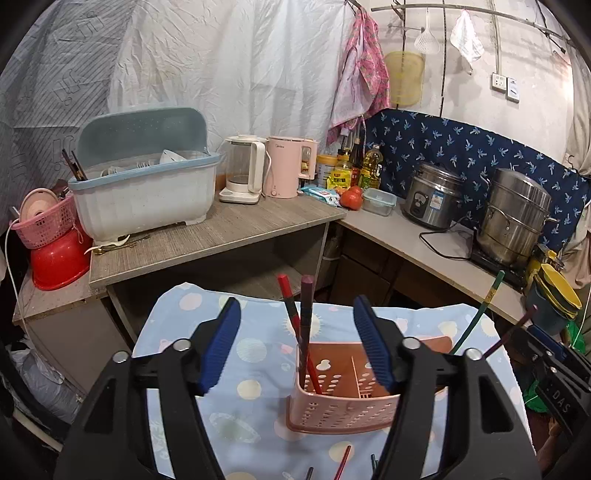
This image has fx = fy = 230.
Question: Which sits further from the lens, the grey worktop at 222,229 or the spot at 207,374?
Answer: The grey worktop at 222,229

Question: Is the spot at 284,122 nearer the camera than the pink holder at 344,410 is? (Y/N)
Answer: N

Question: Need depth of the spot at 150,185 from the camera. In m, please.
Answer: Approximately 0.430 m

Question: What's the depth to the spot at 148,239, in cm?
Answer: Approximately 48.5 cm

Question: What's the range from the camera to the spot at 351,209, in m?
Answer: Approximately 0.930 m

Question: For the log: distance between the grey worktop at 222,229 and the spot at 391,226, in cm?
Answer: Approximately 61.9 cm

